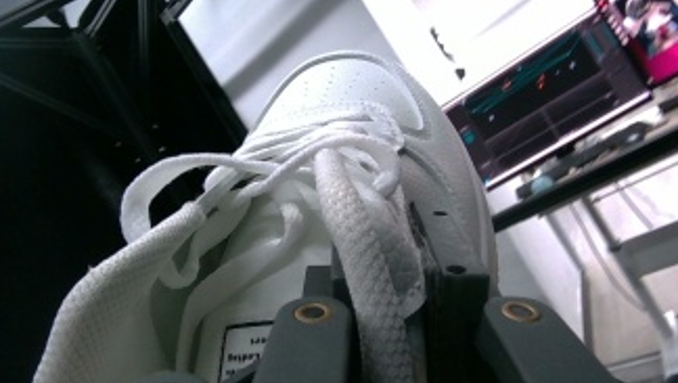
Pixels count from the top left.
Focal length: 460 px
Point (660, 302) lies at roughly 1.72 m from the camera.
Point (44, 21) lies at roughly 1.67 m from the camera.
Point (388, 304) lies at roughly 0.08 m from the camera.
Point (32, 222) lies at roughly 1.38 m from the camera.
